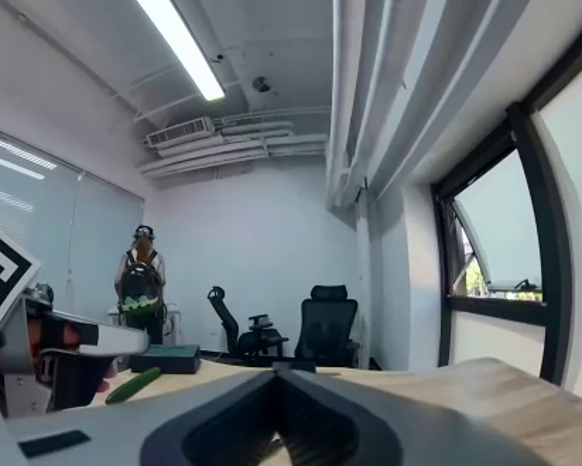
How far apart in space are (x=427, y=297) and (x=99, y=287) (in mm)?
3301

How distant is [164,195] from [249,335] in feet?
8.205

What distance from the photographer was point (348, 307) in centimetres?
170.9

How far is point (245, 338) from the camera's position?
6.891 feet

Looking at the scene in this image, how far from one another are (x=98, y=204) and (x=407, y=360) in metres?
3.530

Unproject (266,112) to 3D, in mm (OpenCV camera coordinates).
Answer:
(-280, -1482, 2485)

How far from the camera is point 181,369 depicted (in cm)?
58.0

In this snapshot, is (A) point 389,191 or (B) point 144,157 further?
(B) point 144,157

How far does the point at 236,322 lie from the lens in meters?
2.237

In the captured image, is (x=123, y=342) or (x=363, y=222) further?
(x=363, y=222)

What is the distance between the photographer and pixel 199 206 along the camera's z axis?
2.927 meters

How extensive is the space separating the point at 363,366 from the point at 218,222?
247.9 centimetres

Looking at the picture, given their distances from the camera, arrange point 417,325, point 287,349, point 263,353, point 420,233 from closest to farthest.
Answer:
point 417,325 → point 420,233 → point 263,353 → point 287,349

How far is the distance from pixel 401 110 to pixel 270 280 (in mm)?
2135

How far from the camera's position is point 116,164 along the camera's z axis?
7.681ft

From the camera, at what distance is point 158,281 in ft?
5.042

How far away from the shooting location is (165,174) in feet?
9.362

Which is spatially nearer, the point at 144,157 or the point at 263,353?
the point at 263,353

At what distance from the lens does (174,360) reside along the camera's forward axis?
1.912 ft

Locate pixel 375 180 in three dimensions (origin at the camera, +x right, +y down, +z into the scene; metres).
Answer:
(0.794, -0.513, 1.983)

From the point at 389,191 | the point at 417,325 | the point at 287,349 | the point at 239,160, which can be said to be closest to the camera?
the point at 417,325

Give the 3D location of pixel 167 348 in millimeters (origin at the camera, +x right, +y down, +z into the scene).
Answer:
(-476, 433, 666)

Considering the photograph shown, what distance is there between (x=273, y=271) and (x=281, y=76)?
7.384ft
